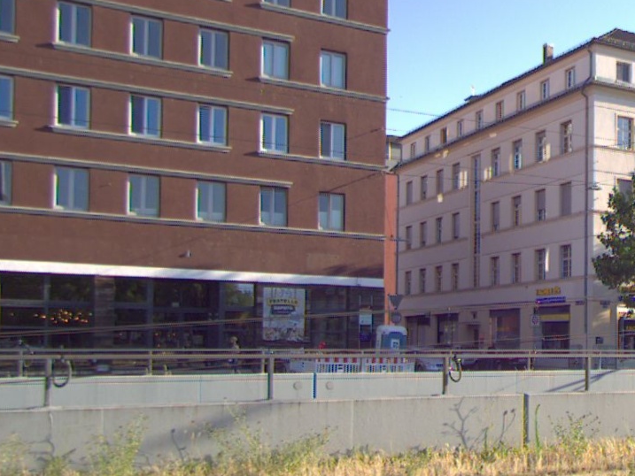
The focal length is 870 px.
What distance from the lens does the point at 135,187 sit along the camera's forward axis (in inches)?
1735

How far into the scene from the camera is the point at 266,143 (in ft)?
132

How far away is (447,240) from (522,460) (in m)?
53.4

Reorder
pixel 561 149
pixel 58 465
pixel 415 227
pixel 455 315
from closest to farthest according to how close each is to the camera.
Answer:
1. pixel 58 465
2. pixel 561 149
3. pixel 455 315
4. pixel 415 227

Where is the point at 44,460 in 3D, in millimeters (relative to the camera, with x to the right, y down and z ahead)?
(-2273, 1867, 8197)

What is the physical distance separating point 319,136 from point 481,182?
19138 millimetres

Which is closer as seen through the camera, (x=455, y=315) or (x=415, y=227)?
(x=455, y=315)

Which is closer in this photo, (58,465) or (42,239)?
(58,465)

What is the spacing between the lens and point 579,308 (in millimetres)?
45499

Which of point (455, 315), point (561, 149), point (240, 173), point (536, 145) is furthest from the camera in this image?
point (455, 315)

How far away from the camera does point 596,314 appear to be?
147 ft

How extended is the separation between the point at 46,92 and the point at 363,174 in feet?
42.5

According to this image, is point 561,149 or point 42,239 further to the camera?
point 561,149

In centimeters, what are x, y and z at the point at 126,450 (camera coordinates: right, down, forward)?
(-158, 177, 800)

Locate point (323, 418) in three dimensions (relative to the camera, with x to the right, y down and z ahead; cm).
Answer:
(7, 181, 921)

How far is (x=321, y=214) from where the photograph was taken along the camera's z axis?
4077cm

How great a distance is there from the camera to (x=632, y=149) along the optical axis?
4638 centimetres

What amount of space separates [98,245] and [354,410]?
29541mm

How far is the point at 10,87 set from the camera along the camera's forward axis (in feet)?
123

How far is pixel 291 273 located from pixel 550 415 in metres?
30.0

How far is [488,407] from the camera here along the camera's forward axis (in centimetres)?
985

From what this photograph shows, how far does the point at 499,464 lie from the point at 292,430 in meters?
2.14

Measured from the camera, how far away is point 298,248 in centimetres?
4007
